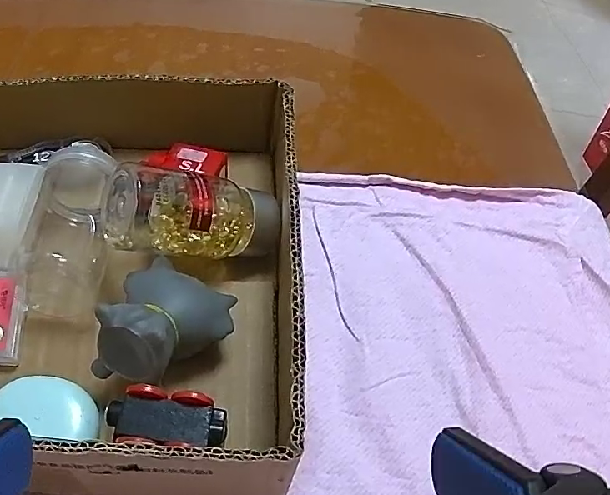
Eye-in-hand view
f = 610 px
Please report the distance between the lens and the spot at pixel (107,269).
About 361 mm

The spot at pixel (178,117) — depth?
About 408 mm

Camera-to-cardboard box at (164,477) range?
About 250 mm

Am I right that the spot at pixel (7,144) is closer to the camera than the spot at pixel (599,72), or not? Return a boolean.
True

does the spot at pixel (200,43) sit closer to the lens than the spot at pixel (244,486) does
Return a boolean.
False

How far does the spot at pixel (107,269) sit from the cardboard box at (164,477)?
About 152 mm

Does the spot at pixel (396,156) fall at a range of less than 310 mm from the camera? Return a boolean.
False

